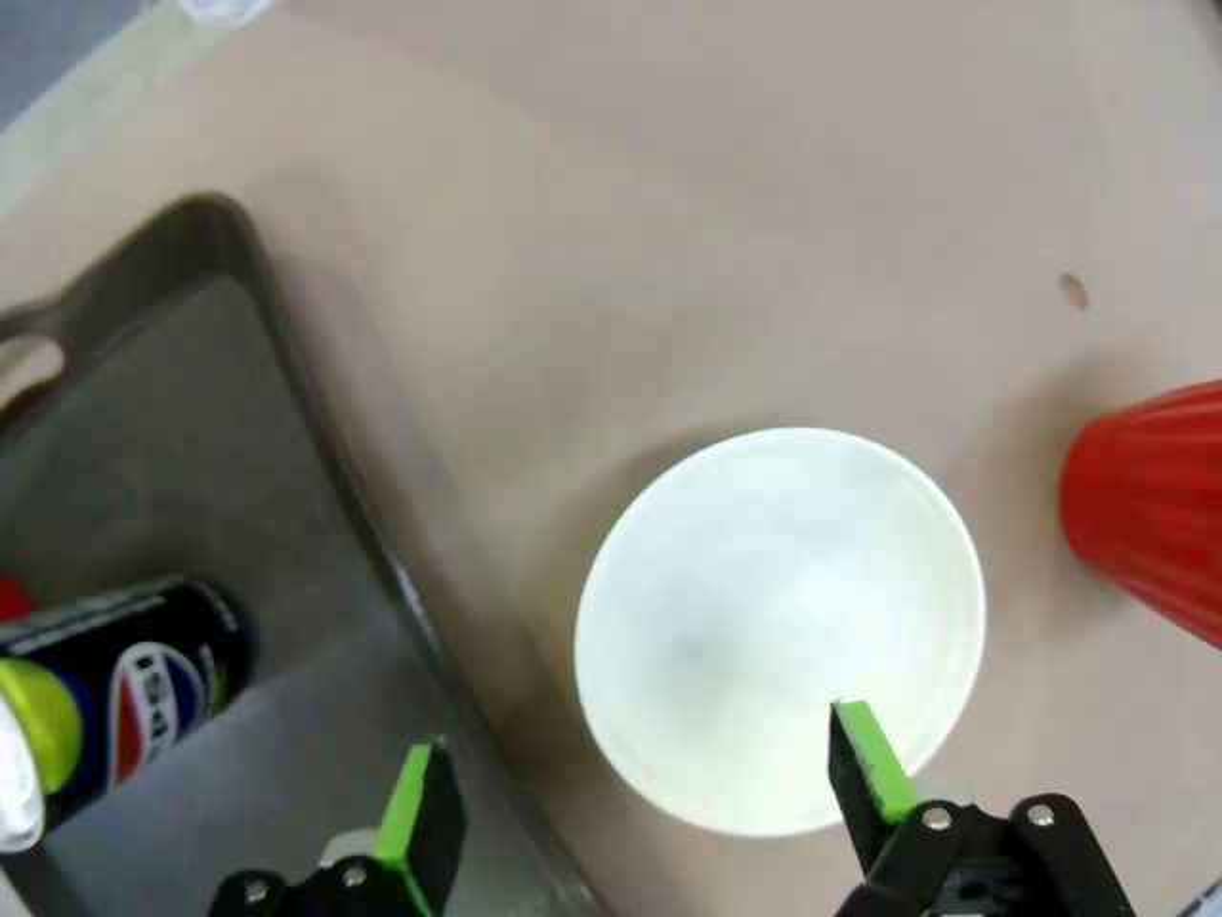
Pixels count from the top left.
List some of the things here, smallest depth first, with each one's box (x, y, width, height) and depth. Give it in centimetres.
black pepsi can: [0, 577, 252, 275], 12.8 cm
red cup: [1060, 380, 162, 268], 16.3 cm
dark gray tray: [0, 197, 605, 720], 21.0 cm
white bowl: [575, 428, 410, 409], 21.1 cm

